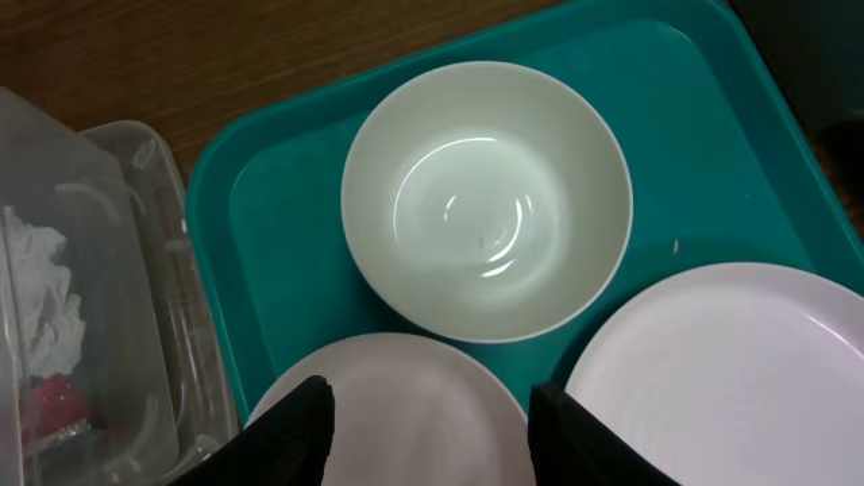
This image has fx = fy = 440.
Operator: To get the tool pointing straight at the teal tray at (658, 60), which way do I go and by how much (mm)? A rough figure will do.
Robot: Right 124 millimeters and up 58 millimeters.
Operator: For alignment with the white bowl at (488, 193), would you move the gripper left or right?
Robot: Right.
Operator: Please report the distance between the lens and the teal tray. Give it in mm. A rough figure will do.
Robot: Roughly 242 millimeters.
Operator: Along the tool's pointing axis, how far past the tip is the white bowl at (488, 193) (mm)? A rough figure will do.
Robot: Roughly 140 millimeters.
